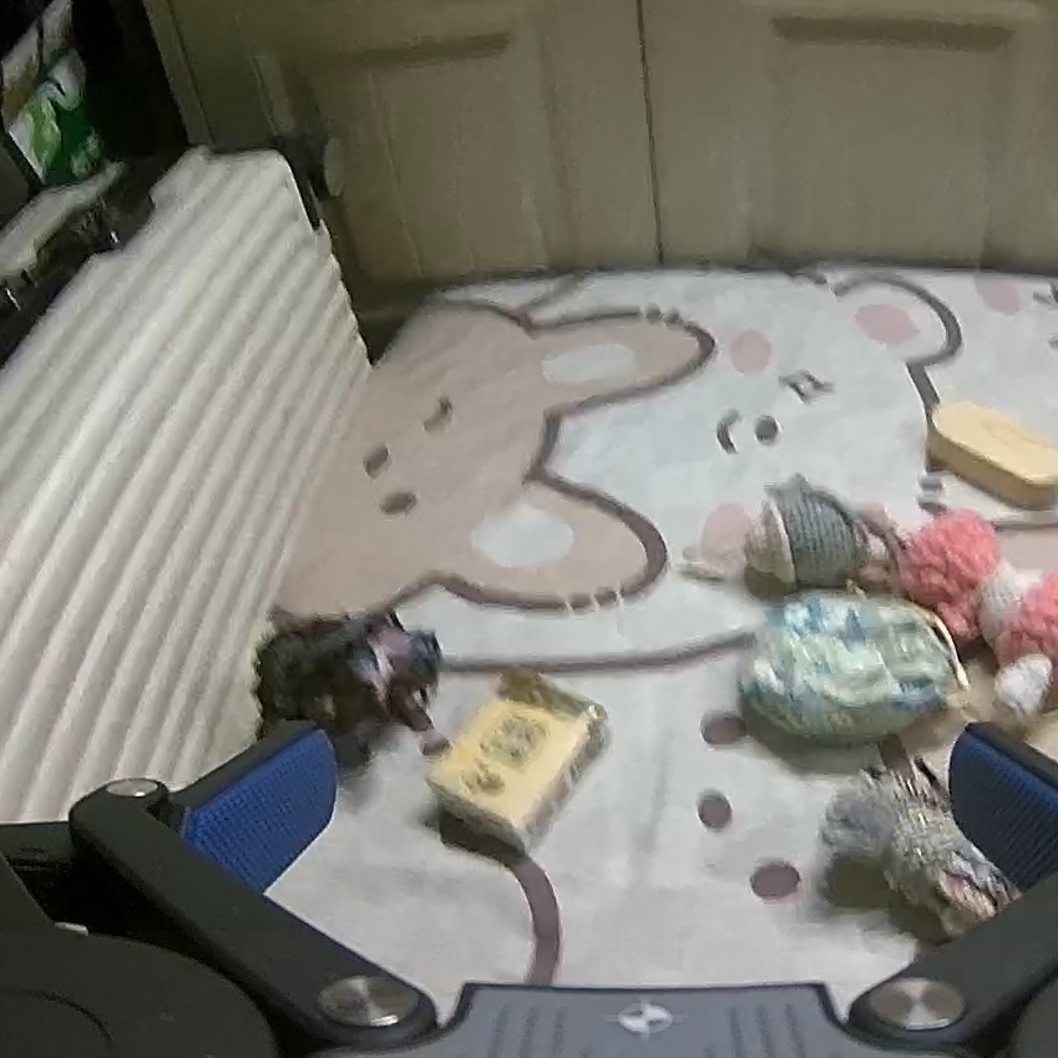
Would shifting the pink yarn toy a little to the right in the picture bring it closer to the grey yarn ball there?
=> No
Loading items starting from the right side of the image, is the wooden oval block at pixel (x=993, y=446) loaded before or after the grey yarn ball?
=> Before
